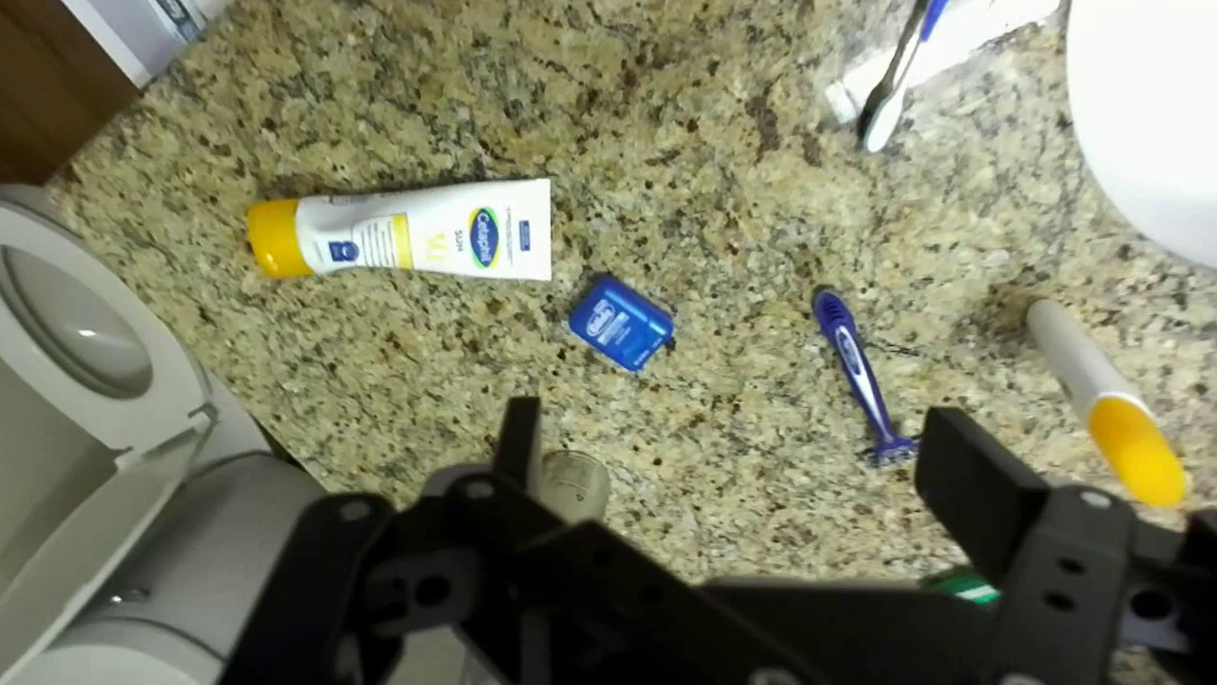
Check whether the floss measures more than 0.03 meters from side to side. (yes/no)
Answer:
Yes.
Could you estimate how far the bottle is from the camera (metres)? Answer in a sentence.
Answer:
It's 0.302 meters away.
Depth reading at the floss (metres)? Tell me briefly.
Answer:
Approximately 0.398 meters.
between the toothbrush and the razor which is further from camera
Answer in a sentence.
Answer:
The razor is further.
